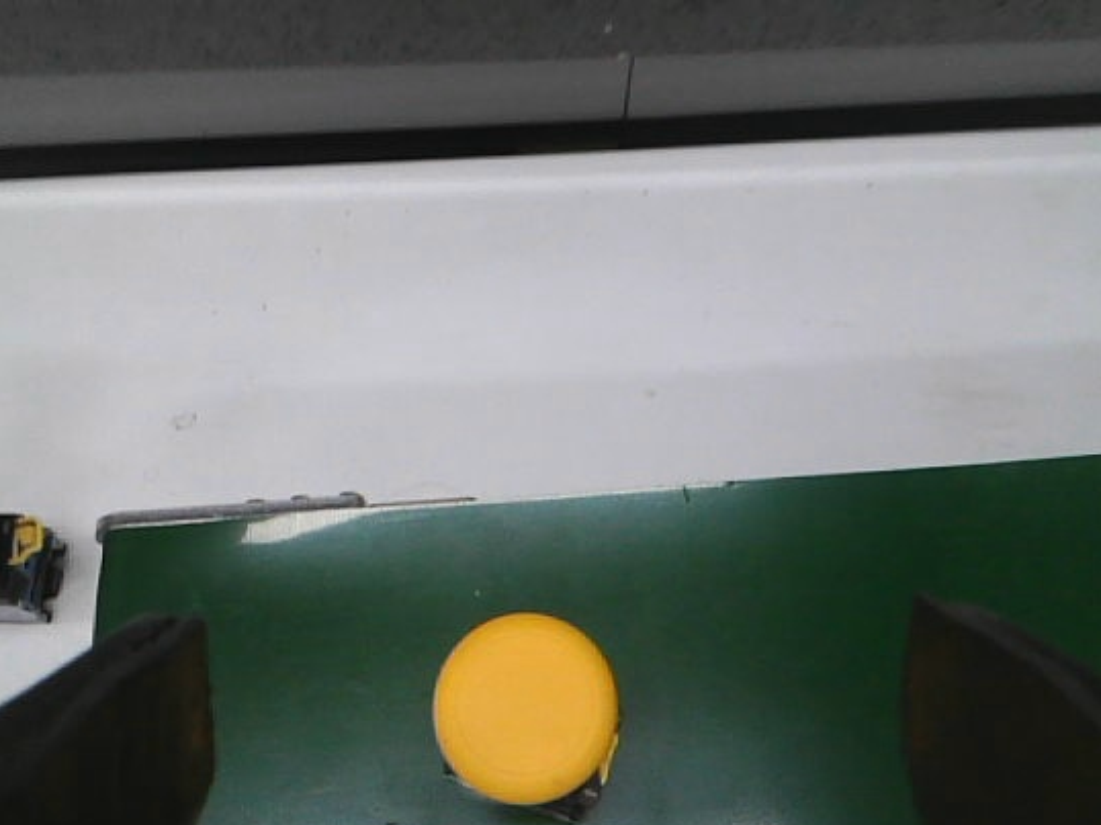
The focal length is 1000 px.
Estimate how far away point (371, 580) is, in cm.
29.1
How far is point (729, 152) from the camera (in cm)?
43.7
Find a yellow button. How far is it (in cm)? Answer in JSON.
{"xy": [526, 711], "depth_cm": 19.6}
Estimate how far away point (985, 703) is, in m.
0.089
